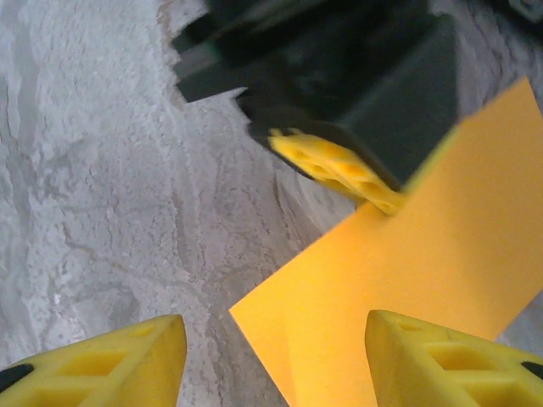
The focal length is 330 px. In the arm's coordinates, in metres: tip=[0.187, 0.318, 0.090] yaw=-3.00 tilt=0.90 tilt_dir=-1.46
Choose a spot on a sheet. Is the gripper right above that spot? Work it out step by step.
Sheet: pixel (407, 263)
Spot straight below the gripper: (274, 336)
Offset right in the picture ≈ 0.058 m
Offset up in the picture ≈ 0.029 m
Picture right, in the arm's axes = (cos(yaw), sin(yaw)) = (cos(-3.00), sin(-3.00)) = (-0.990, -0.141)
Picture up, in the arm's axes = (-sin(yaw), cos(yaw)) = (0.141, -0.990)
Move = offset right × picture right + offset up × picture up = 0.058 × (-0.990, -0.141) + 0.029 × (0.141, -0.990) = (-0.053, -0.037) m
Goal = tip + move = (0.187, 0.318) + (-0.053, -0.037) = (0.134, 0.281) m
Length of the move = √((-0.053)² + (-0.037)²) = 0.065 m
Lined up (within 0.02 m)? 0.065 ≥ 0.02, so no
